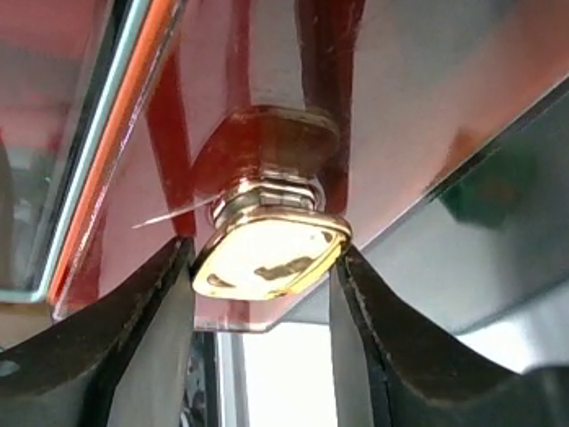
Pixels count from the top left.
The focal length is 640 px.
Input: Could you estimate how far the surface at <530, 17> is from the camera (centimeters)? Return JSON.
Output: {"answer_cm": 9.7}
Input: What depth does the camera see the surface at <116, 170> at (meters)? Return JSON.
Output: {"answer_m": 0.128}
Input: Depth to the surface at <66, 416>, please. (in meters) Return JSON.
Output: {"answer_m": 0.062}
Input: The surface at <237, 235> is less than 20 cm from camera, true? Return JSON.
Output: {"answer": true}
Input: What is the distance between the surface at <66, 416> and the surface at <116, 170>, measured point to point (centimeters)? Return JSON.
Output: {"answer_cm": 7.3}
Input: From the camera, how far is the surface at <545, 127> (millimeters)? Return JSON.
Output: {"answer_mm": 132}
